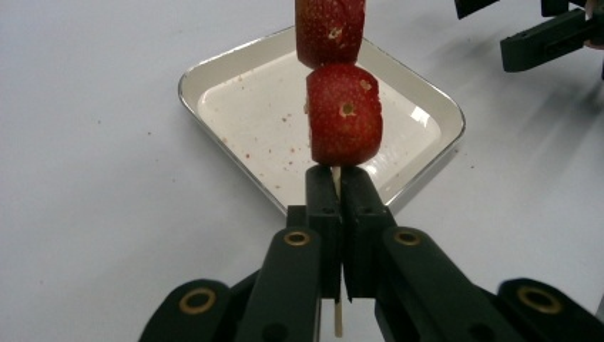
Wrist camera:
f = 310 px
Check whether the distance from the camera to point (x=39, y=170) is below 380 millimetres. Yes or no?
yes
What's the camera depth reading for point (x=32, y=278) (mm)?
138
Tell me which of point (x=57, y=241) and point (x=462, y=97) is more distant from the lens.
point (x=462, y=97)
So how far away from us is point (x=121, y=260) in this picture (mm)?
147
What's the z-distance of point (x=56, y=180) from the camera (mm)?
166
Could you estimate how far point (x=7, y=117) is from the camera (mm)?
185
